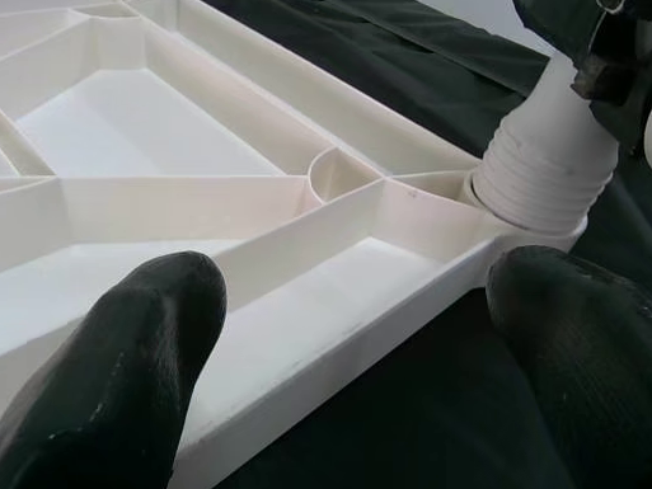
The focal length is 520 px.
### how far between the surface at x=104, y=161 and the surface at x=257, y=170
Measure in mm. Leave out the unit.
74

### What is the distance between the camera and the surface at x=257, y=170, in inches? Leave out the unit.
10.3

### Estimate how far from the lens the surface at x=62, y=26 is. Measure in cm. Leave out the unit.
30.0

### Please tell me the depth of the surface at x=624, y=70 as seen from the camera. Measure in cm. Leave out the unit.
13.8

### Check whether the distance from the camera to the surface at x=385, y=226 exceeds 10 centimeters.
Yes.

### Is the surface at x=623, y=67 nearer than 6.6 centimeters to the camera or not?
No.

